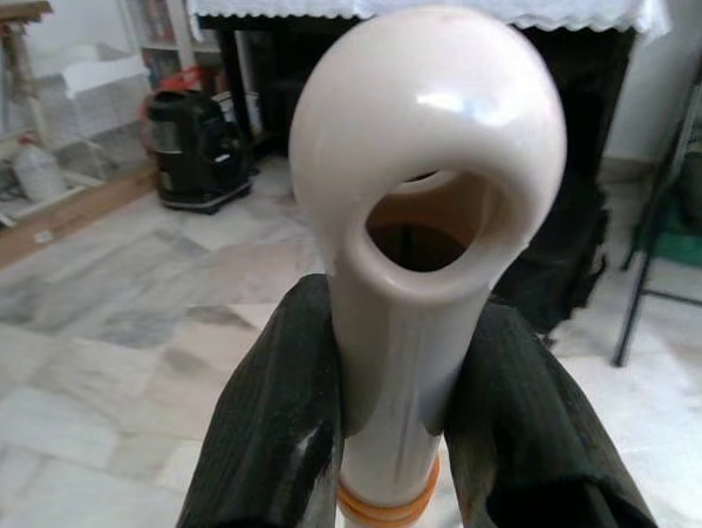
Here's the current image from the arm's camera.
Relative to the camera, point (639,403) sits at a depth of 0.977 m.
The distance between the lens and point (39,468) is 0.912 m.
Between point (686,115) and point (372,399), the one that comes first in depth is point (372,399).
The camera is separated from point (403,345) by 0.065 m.
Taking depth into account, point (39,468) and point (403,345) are 1.096 m apart.
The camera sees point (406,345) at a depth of 0.065 m.
